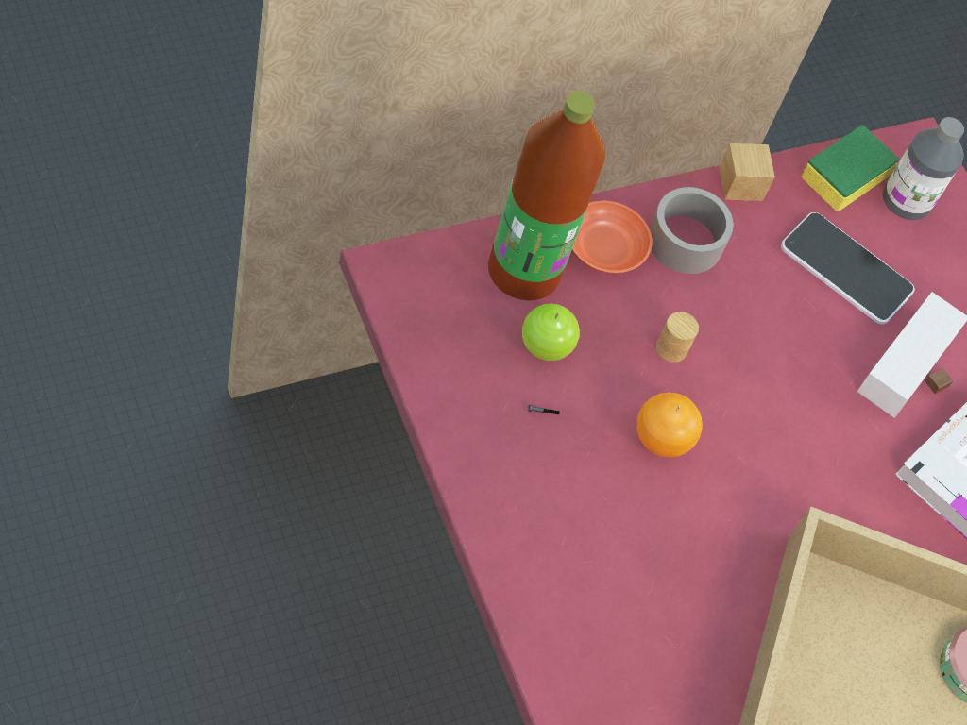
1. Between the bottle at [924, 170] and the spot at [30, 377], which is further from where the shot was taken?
The spot at [30, 377].
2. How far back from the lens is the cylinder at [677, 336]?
2.05 m.
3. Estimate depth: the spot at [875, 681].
1.92 m.
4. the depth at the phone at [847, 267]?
2.19 m.
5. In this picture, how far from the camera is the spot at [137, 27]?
3.23 m.
